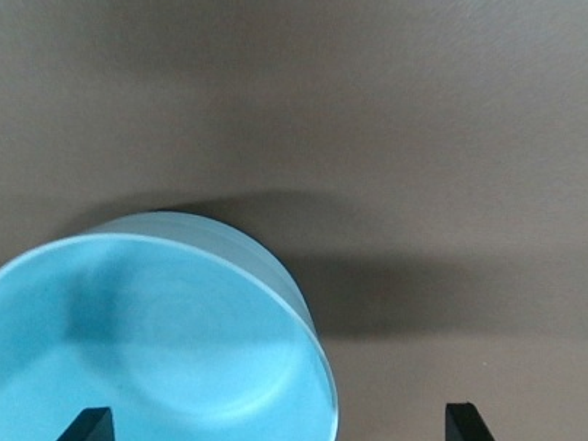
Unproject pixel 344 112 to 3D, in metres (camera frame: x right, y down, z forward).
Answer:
(0.016, -0.035, 0.182)

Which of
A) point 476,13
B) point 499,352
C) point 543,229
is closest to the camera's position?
point 476,13

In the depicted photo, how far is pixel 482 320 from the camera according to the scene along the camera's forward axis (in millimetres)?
206

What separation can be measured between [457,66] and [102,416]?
142 mm

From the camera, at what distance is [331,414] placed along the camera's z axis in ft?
0.600

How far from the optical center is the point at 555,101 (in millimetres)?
173

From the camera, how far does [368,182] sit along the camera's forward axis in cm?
19.0

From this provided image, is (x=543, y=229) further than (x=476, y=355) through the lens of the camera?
No

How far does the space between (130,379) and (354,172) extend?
0.408ft

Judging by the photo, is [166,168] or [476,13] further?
[166,168]

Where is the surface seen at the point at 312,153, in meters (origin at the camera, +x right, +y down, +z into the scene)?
(0.006, -0.023, 0.189)

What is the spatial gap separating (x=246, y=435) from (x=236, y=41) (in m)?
0.146

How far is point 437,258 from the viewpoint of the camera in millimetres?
198

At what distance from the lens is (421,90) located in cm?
17.6

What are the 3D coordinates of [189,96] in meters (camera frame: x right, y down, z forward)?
(-0.034, -0.041, 0.186)

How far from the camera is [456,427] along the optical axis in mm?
135

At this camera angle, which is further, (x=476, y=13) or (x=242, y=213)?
(x=242, y=213)

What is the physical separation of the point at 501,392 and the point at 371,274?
73mm

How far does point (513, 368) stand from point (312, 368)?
0.255ft

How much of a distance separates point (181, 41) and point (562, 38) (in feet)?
0.387

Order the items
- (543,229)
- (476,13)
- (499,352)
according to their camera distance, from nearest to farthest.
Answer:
(476,13) < (543,229) < (499,352)

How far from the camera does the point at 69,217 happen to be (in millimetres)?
206

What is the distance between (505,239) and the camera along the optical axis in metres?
0.193
